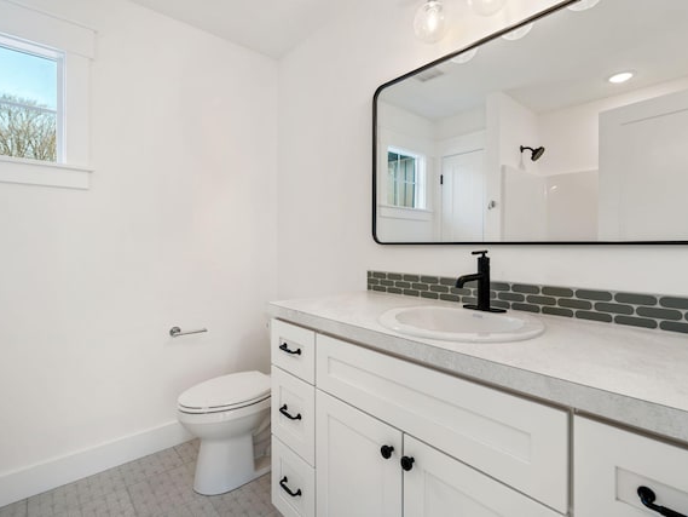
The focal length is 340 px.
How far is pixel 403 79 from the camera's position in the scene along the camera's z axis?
4.96 feet

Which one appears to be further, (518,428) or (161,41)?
(161,41)

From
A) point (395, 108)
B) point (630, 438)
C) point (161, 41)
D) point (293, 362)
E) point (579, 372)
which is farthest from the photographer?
point (161, 41)

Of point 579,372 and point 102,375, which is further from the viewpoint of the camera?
point 102,375

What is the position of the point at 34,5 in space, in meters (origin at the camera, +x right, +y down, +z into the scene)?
(-1.39, -1.14, 1.60)

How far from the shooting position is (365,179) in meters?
1.74

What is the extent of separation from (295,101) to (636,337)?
211cm

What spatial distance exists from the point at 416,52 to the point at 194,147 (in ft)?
4.38

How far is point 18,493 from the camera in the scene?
61.5 inches

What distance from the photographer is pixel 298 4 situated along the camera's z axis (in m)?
1.81

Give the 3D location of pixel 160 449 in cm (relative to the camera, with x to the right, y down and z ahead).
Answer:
(-100, 105, 192)

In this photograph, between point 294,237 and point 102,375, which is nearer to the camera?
point 102,375

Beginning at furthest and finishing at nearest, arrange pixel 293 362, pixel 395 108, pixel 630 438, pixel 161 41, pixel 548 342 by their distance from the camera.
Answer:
pixel 161 41, pixel 395 108, pixel 293 362, pixel 548 342, pixel 630 438

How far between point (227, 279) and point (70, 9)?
151cm

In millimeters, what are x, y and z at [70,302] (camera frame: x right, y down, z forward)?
(-1304, 208, 1693)

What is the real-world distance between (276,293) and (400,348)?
170 cm

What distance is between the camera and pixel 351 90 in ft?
5.92

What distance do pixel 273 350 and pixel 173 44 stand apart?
5.92ft

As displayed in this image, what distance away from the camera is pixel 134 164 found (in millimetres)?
1852

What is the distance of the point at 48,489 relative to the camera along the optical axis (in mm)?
1621

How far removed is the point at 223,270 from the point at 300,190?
0.69 metres

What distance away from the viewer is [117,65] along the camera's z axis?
1792 mm

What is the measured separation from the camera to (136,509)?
1479 millimetres
